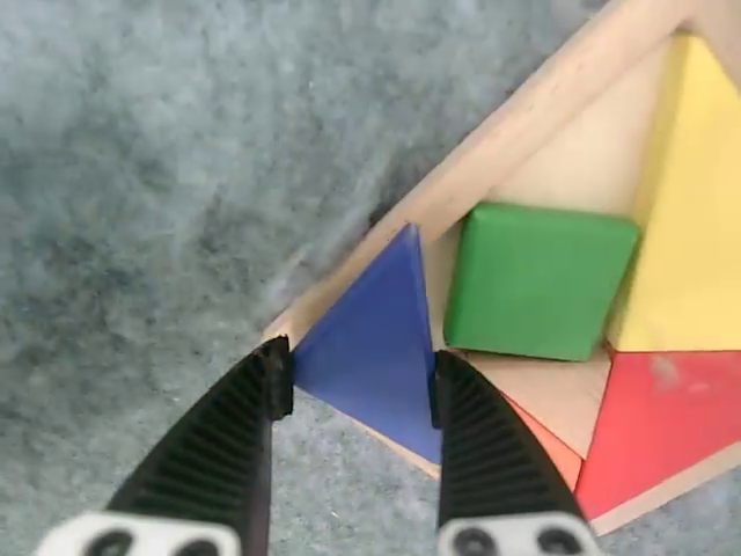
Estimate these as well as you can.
Query: Trading the positions of the blue triangle and the green square, which of them, the green square or the blue triangle, moves to the left?
Result: The green square.
Query: If a pointer moved straight across the picture from right to left, would it pass the green square before the blue triangle?
Result: Yes.
